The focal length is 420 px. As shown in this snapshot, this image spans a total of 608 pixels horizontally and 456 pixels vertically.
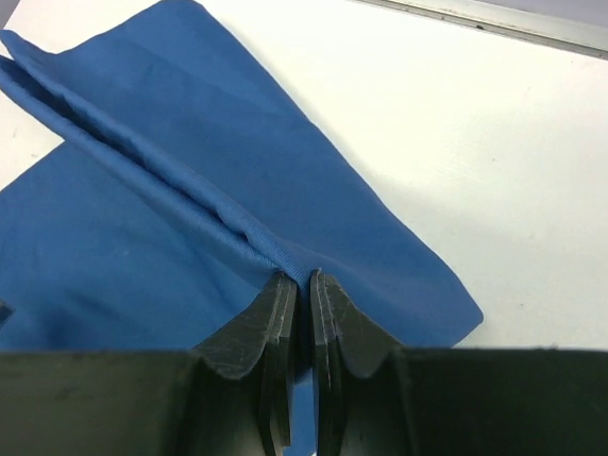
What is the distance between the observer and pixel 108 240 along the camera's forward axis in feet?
1.233

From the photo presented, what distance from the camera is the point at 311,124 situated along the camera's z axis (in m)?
0.362

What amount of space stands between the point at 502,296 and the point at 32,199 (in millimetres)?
432

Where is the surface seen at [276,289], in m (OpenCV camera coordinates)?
(-0.008, 0.018, 0.120)

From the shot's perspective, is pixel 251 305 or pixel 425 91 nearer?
pixel 251 305

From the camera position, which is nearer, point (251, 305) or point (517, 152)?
point (251, 305)

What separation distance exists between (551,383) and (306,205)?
12.05 inches

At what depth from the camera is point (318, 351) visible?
0.264ft

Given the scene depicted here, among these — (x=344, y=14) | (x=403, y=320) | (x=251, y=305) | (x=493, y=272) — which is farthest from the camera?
(x=344, y=14)

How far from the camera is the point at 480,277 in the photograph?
0.311 m

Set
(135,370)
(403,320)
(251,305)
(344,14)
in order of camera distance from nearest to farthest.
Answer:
(135,370)
(251,305)
(403,320)
(344,14)

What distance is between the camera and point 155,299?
34.9 cm

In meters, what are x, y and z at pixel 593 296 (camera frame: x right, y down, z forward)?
(0.206, 0.048, 0.294)

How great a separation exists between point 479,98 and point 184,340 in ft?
1.021

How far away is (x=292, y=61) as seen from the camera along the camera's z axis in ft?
1.278

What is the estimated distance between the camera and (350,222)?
1.076ft

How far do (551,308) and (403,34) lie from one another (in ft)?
0.850

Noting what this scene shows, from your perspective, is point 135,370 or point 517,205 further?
point 517,205

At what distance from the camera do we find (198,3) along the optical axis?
415 millimetres

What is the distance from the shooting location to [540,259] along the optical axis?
1.005 feet

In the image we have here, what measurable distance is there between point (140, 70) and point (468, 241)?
1.103 ft

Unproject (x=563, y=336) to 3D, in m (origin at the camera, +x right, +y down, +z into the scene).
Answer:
(0.183, 0.076, 0.292)

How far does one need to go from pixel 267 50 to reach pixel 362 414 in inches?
15.82
